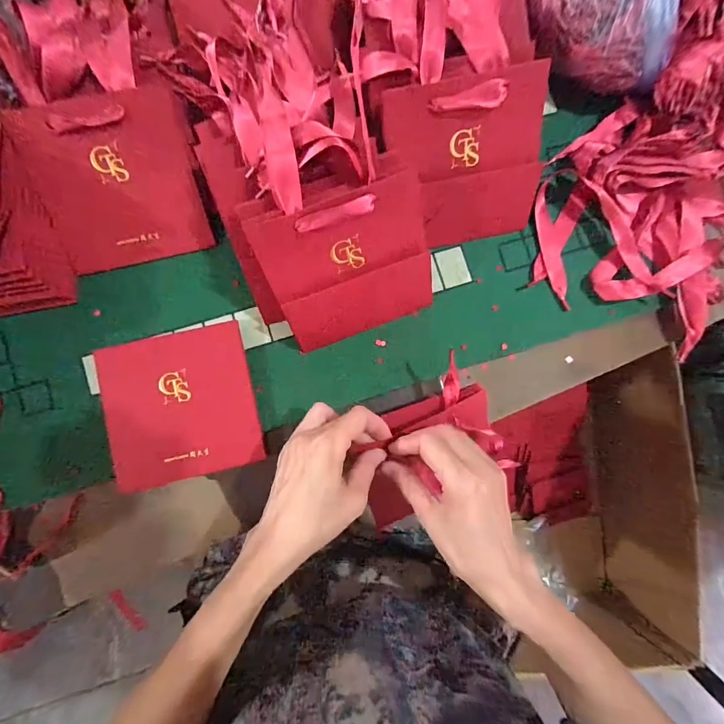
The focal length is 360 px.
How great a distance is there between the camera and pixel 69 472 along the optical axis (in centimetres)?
35.5

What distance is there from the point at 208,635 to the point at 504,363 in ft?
1.11

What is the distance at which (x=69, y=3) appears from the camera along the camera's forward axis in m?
0.31

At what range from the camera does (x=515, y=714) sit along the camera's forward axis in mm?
253

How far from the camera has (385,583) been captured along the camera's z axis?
1.310 feet

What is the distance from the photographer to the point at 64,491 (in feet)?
1.16

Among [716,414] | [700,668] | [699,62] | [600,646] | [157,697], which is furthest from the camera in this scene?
[716,414]

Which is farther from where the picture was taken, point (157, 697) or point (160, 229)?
point (160, 229)

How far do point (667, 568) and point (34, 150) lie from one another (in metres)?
1.14

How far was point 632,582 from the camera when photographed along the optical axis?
78.2 centimetres

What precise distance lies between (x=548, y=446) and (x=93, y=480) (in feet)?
2.75

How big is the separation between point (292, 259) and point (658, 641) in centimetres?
94.6

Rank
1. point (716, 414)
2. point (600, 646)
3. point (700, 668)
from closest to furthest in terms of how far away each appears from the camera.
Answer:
point (600, 646) < point (700, 668) < point (716, 414)

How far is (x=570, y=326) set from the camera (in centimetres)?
37.8

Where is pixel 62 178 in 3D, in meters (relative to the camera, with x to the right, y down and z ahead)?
(-0.267, -0.164, 0.322)

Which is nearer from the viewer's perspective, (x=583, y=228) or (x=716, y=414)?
(x=583, y=228)

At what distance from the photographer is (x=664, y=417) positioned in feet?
2.26

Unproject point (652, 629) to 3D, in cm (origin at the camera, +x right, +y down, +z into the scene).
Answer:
(55.6, 51.1, 69.1)

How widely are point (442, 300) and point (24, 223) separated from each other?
384 millimetres

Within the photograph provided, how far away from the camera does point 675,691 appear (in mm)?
838

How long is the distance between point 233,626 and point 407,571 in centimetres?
22.1

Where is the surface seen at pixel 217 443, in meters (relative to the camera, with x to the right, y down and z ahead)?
(-0.145, 0.082, 0.363)
